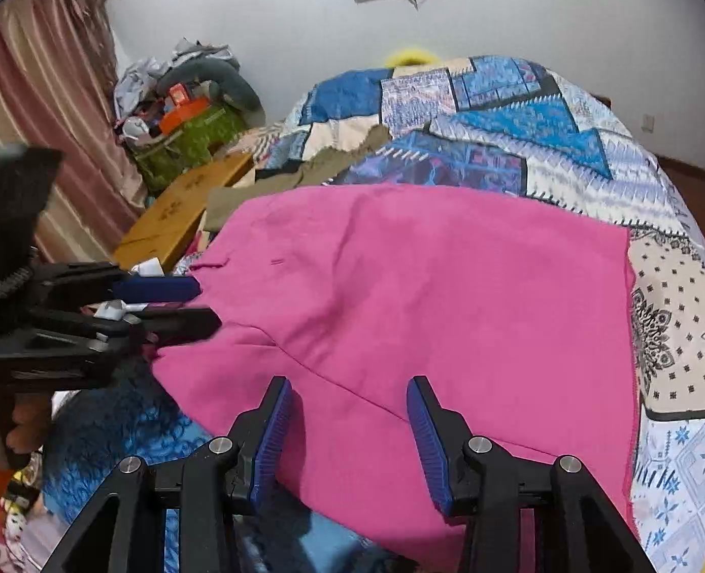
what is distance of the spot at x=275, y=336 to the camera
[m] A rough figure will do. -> About 0.14 m.
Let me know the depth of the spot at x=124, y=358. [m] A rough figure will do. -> About 0.11 m.
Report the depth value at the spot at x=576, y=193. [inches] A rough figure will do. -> About 11 in.
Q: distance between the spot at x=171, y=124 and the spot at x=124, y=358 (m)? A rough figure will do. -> About 1.64 m.
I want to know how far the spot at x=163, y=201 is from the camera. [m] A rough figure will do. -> About 0.82 m.
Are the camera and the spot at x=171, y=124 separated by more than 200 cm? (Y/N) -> N.
